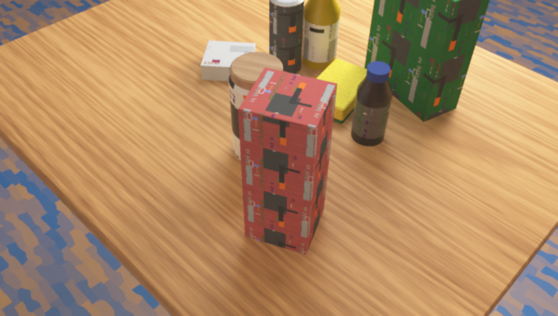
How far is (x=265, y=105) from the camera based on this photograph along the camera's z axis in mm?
528

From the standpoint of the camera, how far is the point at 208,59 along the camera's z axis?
0.879m

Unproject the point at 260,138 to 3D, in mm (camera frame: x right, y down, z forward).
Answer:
(-18, -19, 541)

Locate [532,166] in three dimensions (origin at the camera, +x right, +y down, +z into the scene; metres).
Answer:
(0.350, 0.012, 0.757)

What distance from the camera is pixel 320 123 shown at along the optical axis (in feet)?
1.711

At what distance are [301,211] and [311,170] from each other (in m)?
0.069

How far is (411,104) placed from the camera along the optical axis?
829 millimetres

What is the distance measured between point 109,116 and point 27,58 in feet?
0.738

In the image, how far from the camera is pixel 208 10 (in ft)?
3.413

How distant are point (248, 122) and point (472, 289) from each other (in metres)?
0.321

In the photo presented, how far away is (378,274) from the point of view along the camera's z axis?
2.071ft

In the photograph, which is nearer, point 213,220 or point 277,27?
point 213,220

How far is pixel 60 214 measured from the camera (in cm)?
177.9

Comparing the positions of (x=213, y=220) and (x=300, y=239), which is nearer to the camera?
(x=300, y=239)

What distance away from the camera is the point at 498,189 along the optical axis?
2.381 ft

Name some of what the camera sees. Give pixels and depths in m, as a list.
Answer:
- bottle (372, 105): 0.729 m
- box (285, 157): 0.546 m

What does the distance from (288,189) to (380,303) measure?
16.6 centimetres

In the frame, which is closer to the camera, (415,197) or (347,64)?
(415,197)
